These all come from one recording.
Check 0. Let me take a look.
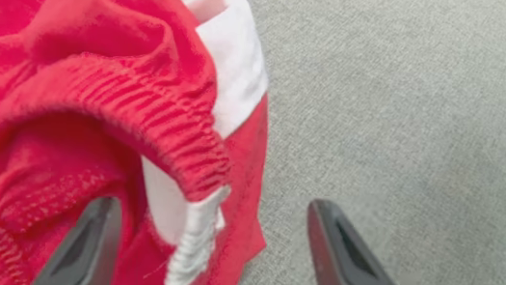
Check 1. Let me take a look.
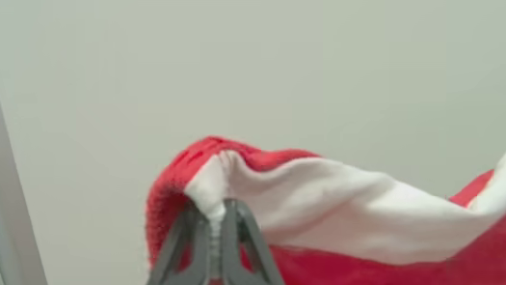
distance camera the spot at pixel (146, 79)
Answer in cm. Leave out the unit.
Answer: 47.3
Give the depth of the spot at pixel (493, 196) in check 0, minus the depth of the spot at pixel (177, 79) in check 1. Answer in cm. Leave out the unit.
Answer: -24.6
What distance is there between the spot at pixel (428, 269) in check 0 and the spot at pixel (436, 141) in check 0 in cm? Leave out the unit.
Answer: 8.4
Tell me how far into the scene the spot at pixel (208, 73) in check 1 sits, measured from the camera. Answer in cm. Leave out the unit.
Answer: 51.9
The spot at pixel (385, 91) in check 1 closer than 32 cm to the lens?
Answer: No.
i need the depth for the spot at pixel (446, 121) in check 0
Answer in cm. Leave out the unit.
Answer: 27.8
